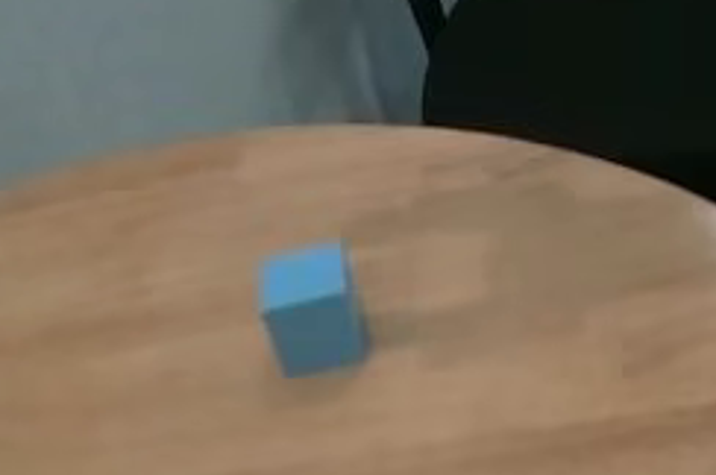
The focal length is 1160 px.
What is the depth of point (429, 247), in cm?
43.5
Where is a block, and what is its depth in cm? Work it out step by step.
Pixel: (303, 288)
Opposite edges: (294, 250), (326, 369)
Span in pixels = sqrt((326 - 294)**2 + (369 - 250)**2) = 123 px
Actual span ~ 4.2 cm
Depth = focal length * actual span / span in pixels = 1160 * 4.2 / 123 = 39.6 cm
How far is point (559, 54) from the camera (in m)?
1.230
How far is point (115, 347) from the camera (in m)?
0.439
